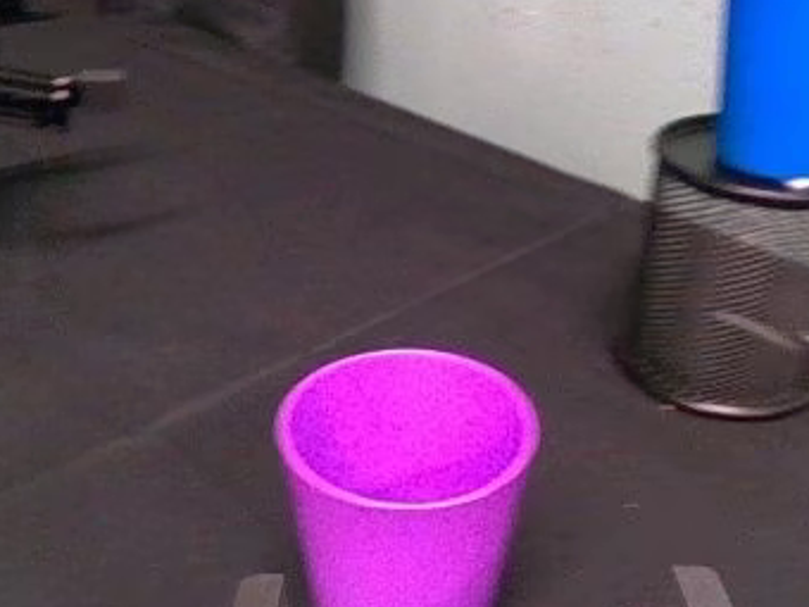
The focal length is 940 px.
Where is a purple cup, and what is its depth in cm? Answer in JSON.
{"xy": [408, 446], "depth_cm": 27.7}
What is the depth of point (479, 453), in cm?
26.6
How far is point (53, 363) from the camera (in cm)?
39.1
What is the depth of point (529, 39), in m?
0.931
